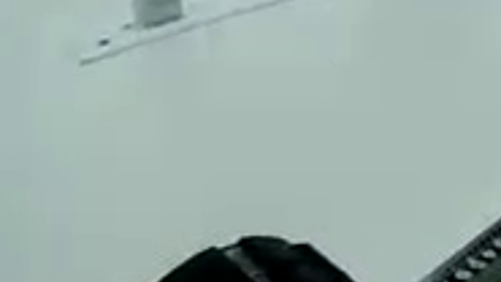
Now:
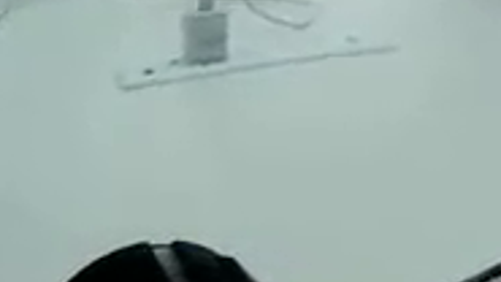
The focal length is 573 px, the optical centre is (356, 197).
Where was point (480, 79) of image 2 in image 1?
[444, 4]
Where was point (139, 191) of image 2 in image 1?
[129, 174]
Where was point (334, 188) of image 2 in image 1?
[335, 137]
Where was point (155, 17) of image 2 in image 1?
out of view
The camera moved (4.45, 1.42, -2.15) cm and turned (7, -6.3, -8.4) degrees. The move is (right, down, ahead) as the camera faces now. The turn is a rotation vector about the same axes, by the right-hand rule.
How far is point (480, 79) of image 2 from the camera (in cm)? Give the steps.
Match in image 1: (444, 4)
Lens distortion: too large to triangulate
Estimated depth ≈ 59.4 cm
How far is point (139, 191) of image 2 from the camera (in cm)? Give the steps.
Match in image 1: (129, 174)
Lens distortion: too large to triangulate
Estimated depth ≈ 36.3 cm
